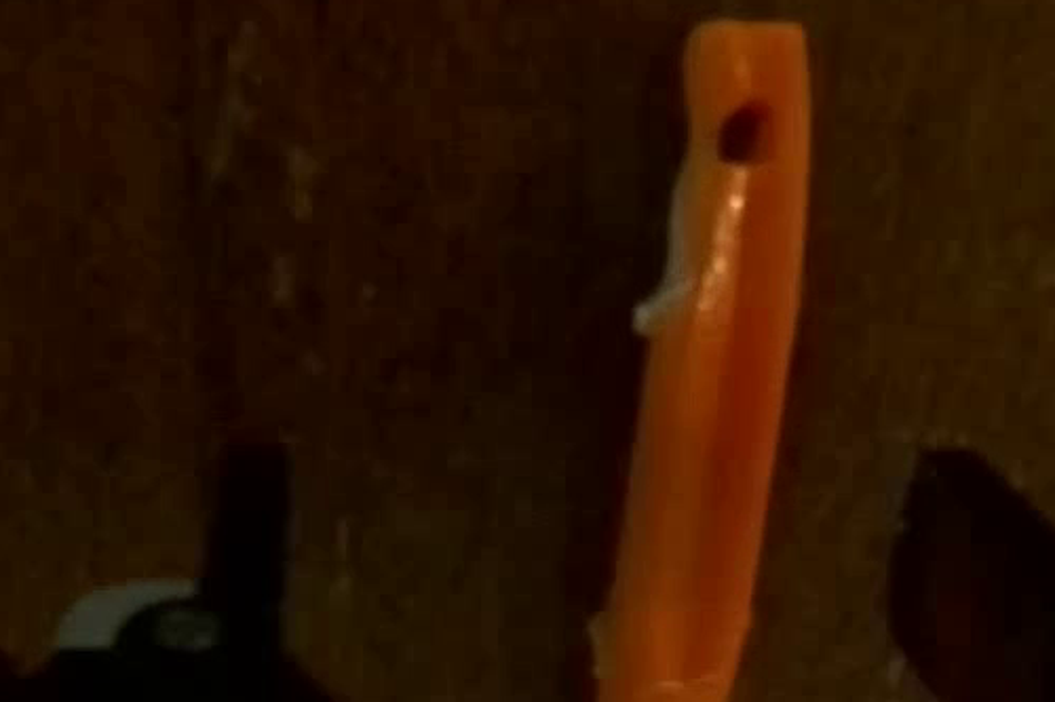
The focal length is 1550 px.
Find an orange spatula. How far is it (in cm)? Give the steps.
Location: (720, 422)
Edge pixels: (633, 437), (777, 458)
Apparent span = √((777 - 633)² + (458 - 437)²) = 146 px
Physical span ≈ 1.7 cm
Distance from the camera = focal length × physical span / apparent span = 1550 × 1.7 / 146 = 18.0 cm
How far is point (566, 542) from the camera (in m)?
0.189
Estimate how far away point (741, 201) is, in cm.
16.8
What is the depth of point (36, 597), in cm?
18.8
